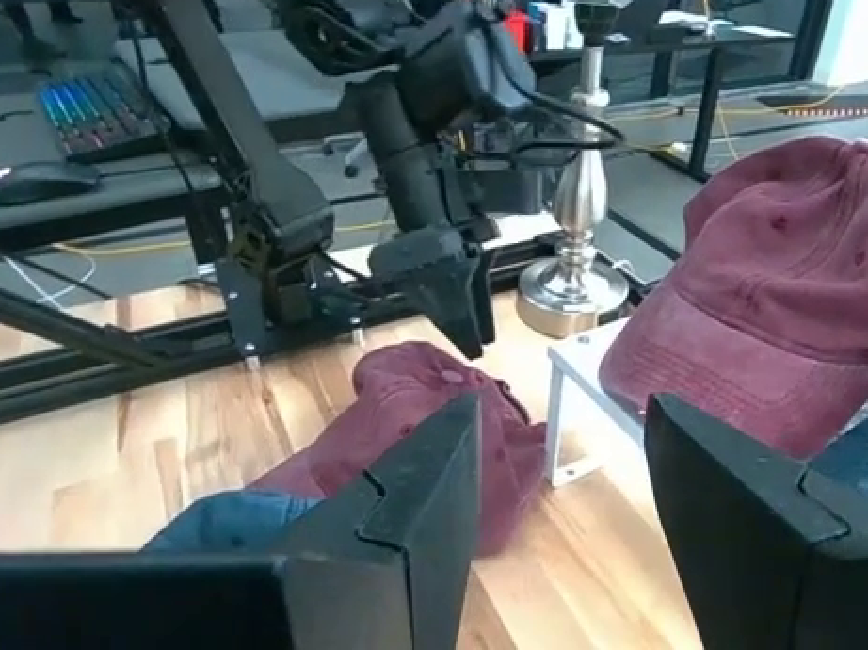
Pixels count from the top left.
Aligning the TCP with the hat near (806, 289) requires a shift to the right.
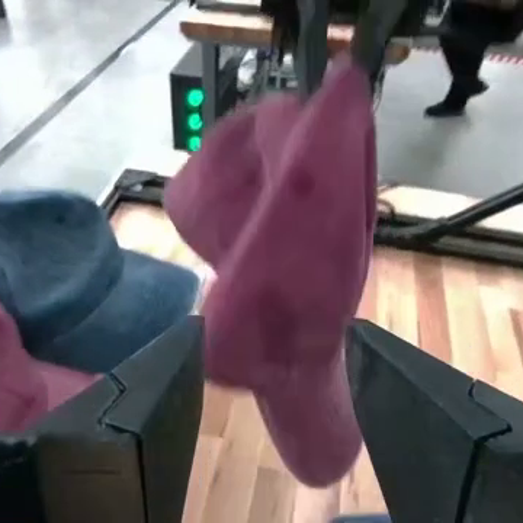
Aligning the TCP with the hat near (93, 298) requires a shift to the left.
